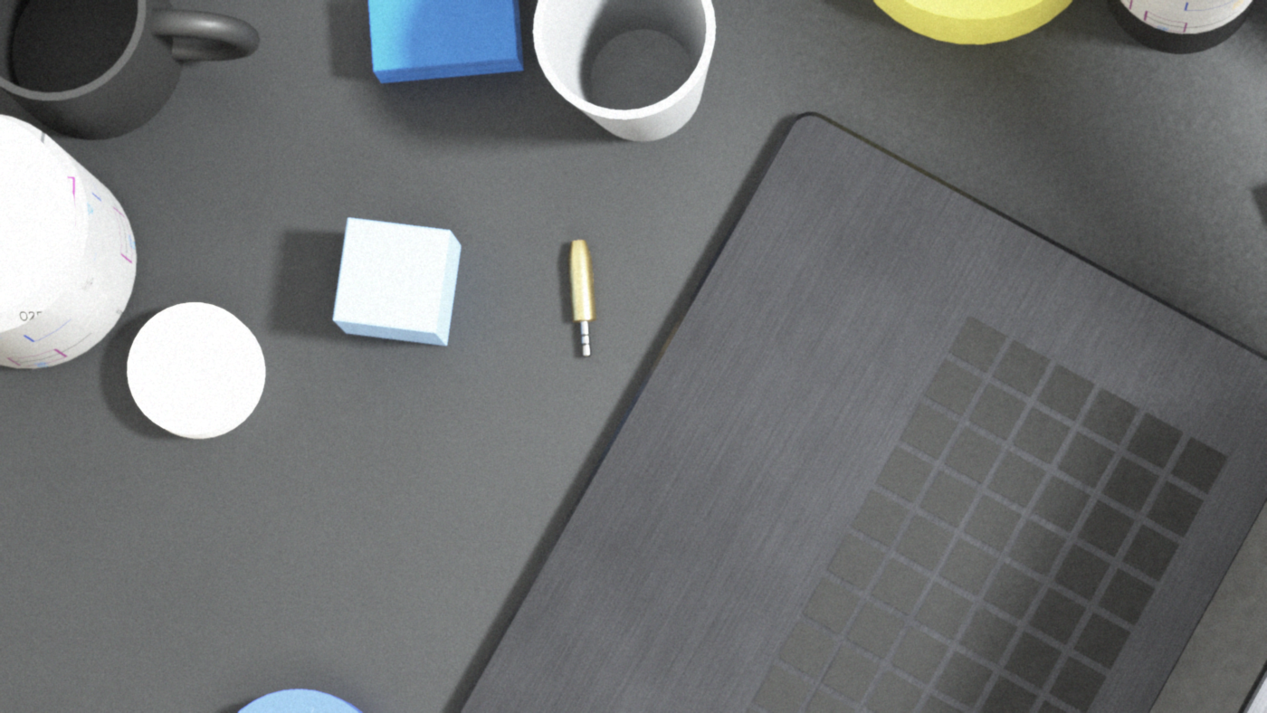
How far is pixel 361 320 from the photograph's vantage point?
5.397ft

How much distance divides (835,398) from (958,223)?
82mm

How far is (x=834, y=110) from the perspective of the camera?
5.521 feet

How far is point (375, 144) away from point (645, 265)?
0.116 meters

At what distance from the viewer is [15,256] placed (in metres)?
1.572

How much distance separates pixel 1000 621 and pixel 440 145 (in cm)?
28.5

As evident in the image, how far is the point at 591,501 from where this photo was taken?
1.658 meters

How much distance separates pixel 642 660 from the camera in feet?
5.409

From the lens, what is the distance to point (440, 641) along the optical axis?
65.63 inches

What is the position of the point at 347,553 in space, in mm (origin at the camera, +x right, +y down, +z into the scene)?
(-110, 76, 1674)

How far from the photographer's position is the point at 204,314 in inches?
65.87

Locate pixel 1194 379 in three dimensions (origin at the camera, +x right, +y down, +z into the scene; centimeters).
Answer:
(21.2, 0.9, 164.8)

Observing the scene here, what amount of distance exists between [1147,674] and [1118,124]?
213 mm

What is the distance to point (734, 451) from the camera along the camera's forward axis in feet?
5.435
